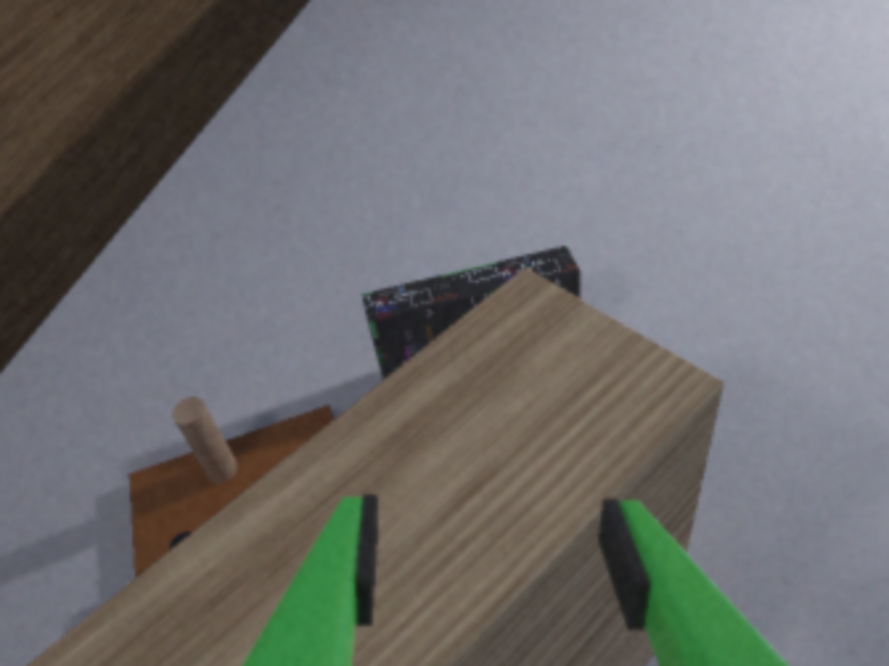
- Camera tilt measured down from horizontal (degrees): 48°
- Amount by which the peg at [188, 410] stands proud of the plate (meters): 0.05m
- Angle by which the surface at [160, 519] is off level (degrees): 0°
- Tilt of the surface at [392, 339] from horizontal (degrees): 90°
